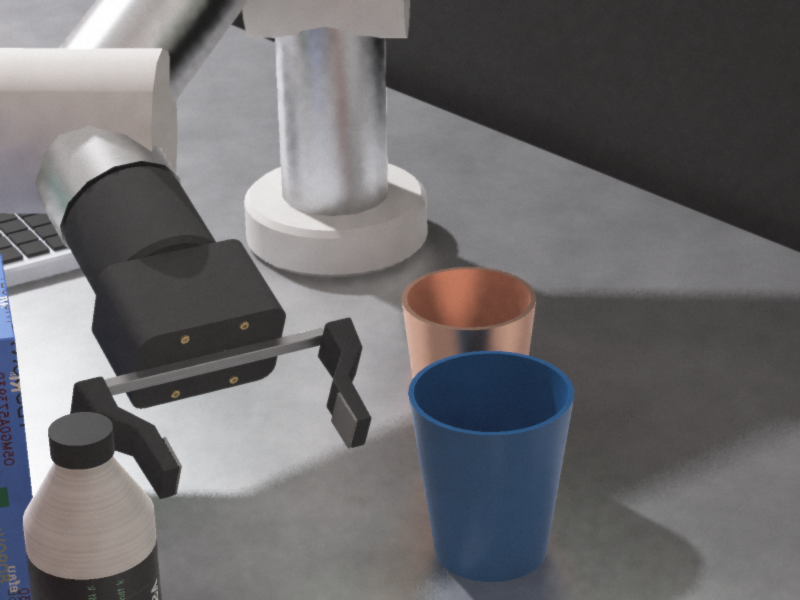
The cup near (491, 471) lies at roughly 1.16 m from the camera.
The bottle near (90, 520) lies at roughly 1.04 m from the camera.
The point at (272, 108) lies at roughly 1.77 m from the camera.
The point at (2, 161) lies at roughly 1.25 m from the camera.
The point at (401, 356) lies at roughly 1.42 m from the camera.
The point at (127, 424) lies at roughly 1.12 m from the camera.
